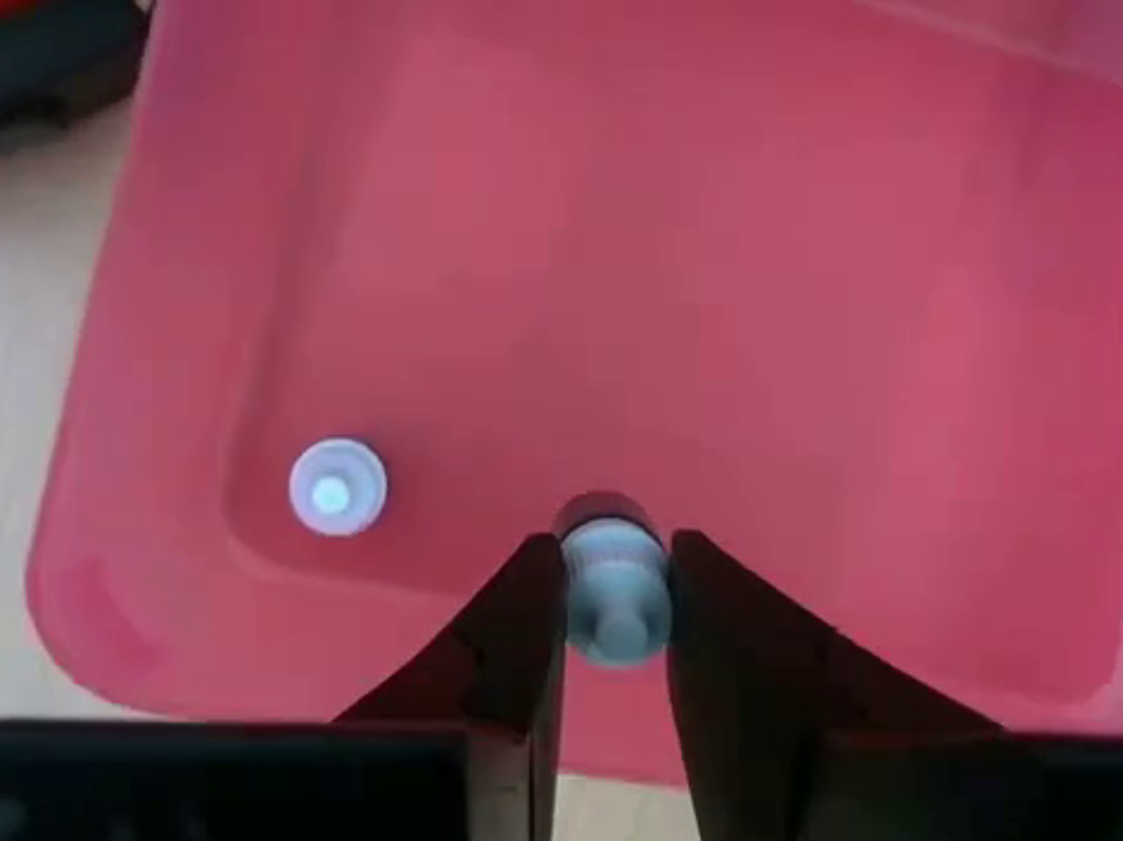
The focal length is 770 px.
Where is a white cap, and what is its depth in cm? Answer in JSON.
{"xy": [338, 483], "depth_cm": 16.2}
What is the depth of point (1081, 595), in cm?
20.8
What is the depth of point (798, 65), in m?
0.194
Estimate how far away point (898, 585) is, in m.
0.198
